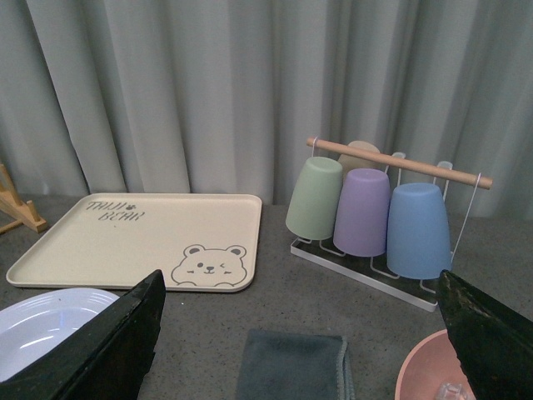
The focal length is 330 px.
Operator: In the image, to point at the grey cloth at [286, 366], up or down for the end effector?
Robot: Down
Operator: Say whether I should move up or down, in my camera's view, to point at the plate at [36, 324].
Robot: Down
Operator: Operator check: the plate at [36, 324] left or right of TCP?
Robot: Left
Operator: distance camera the plate at [36, 324]
I need it in metres.
Robot: Roughly 0.405 meters
